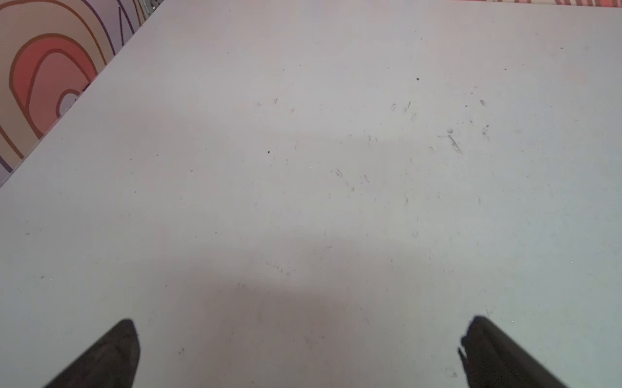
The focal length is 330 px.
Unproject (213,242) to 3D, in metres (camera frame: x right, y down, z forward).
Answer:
(-0.059, 0.026, 0.197)

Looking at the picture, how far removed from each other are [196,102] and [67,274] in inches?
5.74

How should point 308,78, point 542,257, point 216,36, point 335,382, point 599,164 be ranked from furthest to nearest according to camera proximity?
point 216,36 > point 308,78 > point 599,164 > point 542,257 > point 335,382

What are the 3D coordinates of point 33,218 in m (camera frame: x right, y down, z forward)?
(-0.179, 0.014, 0.206)

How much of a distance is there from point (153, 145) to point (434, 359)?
0.719 ft

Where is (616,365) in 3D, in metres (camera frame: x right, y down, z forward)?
(0.138, 0.071, 0.162)

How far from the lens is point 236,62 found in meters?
0.296

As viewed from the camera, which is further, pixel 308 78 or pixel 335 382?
pixel 308 78

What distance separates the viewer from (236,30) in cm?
32.5

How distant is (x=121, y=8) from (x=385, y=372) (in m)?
0.455

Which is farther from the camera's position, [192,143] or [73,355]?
[192,143]

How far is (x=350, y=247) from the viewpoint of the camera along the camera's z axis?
19.5 cm

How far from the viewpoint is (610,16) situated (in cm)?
32.6

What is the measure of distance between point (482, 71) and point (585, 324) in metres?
0.194

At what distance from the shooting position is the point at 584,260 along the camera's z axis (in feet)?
0.619

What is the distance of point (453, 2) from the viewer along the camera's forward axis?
1.139ft

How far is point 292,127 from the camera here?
248 millimetres

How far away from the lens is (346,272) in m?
0.186

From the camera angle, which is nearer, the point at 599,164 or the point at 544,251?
the point at 544,251

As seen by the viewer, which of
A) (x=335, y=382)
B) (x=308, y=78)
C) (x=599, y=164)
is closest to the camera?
(x=335, y=382)

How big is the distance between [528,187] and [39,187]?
32.6 centimetres

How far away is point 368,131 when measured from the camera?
244 millimetres

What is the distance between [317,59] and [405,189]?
15.1cm
